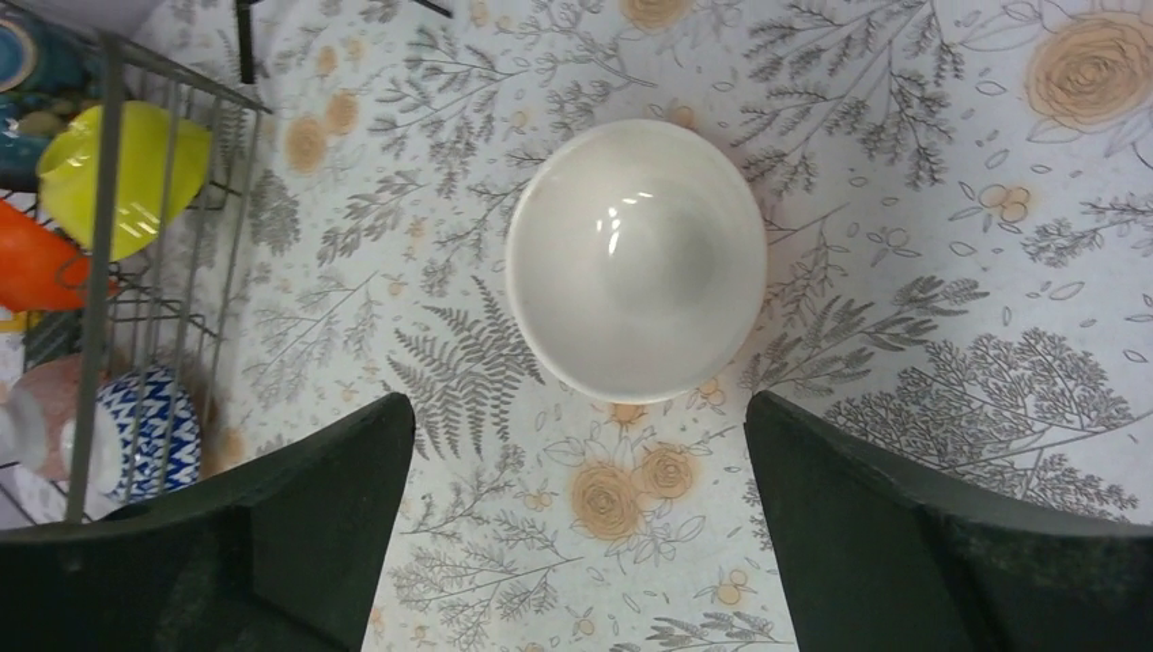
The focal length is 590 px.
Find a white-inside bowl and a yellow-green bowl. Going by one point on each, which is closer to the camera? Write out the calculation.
White-inside bowl: pixel (634, 257), depth: about 29.8 cm
Yellow-green bowl: pixel (70, 162), depth: about 35.3 cm
Compare the depths: 29.8 < 35.3
Closer to the camera: white-inside bowl
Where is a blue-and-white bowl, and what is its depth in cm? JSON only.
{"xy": [162, 404], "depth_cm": 43.7}
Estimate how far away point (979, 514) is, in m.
0.07
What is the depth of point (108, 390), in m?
0.44
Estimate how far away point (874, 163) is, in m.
0.25
